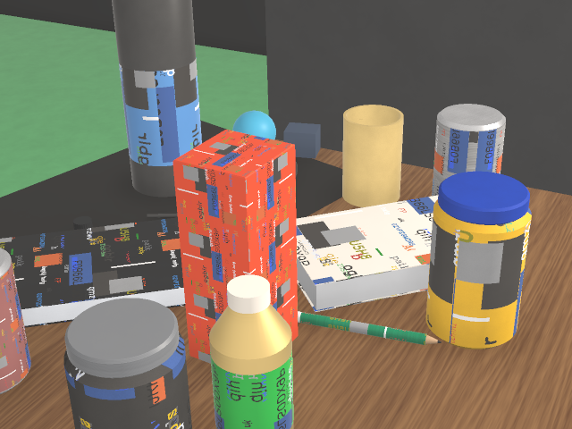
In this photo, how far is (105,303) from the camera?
60.6 cm

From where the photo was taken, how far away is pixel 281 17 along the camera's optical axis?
4.628 feet

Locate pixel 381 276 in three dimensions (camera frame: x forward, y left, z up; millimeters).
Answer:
(811, -90, -58)

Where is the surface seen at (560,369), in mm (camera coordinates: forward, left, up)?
(722, -231, -130)

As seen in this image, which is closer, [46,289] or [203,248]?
[203,248]

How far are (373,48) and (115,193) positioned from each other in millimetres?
526

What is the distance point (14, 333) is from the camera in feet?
2.288

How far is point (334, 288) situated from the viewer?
2.626ft

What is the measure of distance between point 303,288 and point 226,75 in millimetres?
2810

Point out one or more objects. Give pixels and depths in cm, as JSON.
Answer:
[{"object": "bottle", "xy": [251, 360], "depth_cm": 59.2}, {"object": "box", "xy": [235, 226], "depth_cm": 65.5}]

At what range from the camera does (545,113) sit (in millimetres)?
1269

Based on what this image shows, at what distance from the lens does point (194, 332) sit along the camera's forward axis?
2.399ft

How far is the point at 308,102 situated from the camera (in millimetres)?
1455

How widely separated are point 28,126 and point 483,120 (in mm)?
2463

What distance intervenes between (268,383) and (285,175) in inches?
6.65

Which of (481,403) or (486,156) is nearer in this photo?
(481,403)

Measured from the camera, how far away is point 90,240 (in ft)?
2.915
